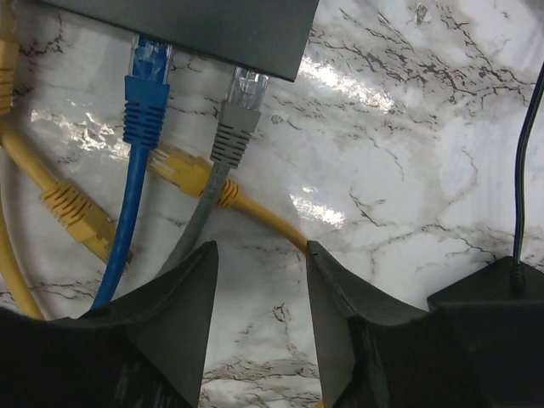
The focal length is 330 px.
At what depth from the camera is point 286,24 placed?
0.097m

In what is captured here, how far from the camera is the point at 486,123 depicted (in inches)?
6.18

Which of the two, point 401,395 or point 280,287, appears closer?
point 401,395

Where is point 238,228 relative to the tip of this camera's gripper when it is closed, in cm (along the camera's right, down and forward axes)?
(-1.0, -0.9, 0.2)

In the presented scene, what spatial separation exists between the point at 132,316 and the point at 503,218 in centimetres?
19.6

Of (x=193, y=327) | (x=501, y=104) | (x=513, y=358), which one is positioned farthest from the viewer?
(x=501, y=104)

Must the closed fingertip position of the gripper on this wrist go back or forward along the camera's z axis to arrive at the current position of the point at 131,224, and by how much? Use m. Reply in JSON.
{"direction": "back", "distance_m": 0.026}

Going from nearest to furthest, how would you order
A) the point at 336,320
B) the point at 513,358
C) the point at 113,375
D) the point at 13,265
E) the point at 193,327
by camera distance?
the point at 513,358, the point at 113,375, the point at 336,320, the point at 193,327, the point at 13,265

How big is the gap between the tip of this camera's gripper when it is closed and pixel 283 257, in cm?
1.9

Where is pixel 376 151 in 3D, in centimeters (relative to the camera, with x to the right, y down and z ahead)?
(4.6, -2.4, 15.0)

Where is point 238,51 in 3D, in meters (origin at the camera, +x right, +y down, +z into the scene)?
(-0.011, -0.045, 0.098)

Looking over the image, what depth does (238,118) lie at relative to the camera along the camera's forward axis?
11.4cm

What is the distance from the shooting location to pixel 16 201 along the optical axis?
12.6cm

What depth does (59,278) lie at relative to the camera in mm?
143

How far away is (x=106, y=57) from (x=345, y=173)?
104 mm

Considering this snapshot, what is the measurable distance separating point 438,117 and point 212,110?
0.330 ft

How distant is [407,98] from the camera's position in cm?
14.3

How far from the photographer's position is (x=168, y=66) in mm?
104

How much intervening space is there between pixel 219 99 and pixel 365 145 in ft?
0.217

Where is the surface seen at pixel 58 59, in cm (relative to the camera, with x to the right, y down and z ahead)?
(-7.2, -4.9, 11.1)

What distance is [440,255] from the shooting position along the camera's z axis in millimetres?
186

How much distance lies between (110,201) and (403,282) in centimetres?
15.6

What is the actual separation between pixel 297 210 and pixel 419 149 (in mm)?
64

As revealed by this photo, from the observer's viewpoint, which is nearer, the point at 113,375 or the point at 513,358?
the point at 513,358

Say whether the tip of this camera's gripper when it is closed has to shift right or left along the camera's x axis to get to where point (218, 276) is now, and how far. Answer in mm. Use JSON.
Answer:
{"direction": "left", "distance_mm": 20}

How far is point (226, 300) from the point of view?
0.546 feet

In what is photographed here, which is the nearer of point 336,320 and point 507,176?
point 336,320
